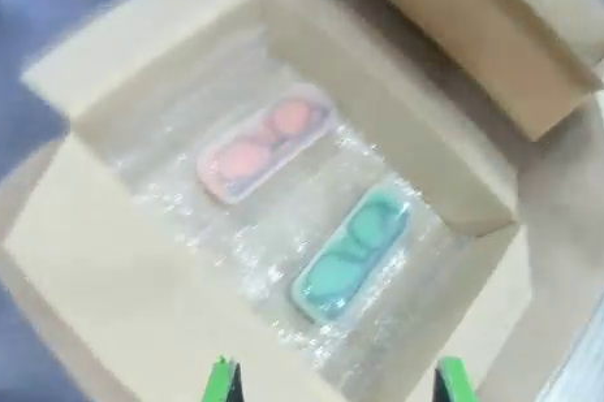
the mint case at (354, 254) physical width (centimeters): 5
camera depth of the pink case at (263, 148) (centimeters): 49
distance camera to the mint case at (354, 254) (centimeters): 47
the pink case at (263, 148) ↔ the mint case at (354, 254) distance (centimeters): 15
